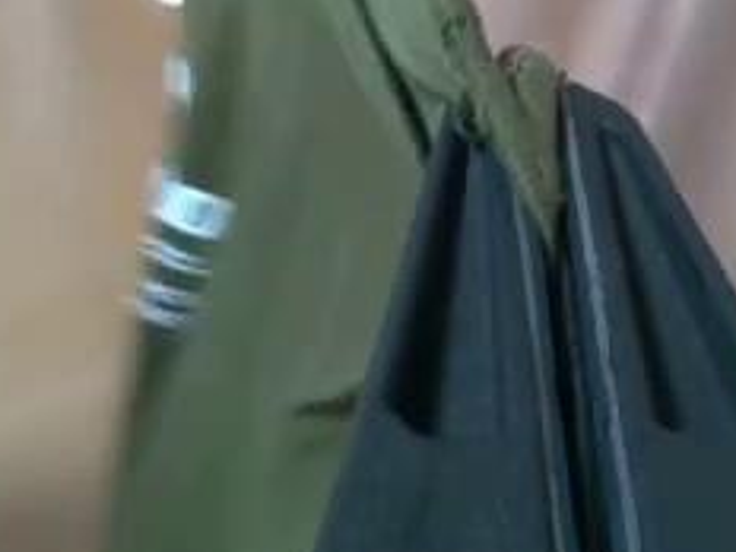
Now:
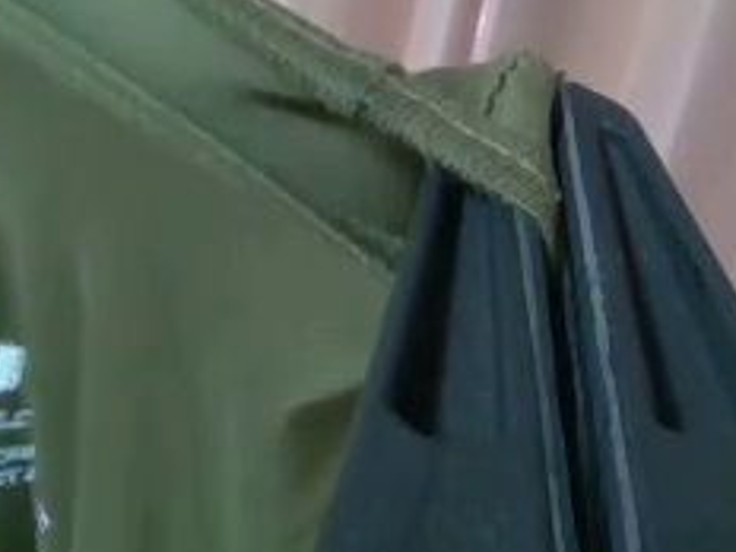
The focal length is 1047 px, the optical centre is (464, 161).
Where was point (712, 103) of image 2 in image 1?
out of view
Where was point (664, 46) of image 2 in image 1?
out of view
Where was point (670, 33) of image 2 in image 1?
out of view
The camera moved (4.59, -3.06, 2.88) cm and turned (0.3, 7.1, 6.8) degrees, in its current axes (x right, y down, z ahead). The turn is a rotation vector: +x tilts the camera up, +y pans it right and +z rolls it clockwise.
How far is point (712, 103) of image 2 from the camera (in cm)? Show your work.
In image 1: out of view, so can't triangulate
Depth by eye ~ 79.4 cm
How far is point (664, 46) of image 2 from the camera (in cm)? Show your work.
In image 1: out of view, so can't triangulate
Depth by eye ~ 80.0 cm
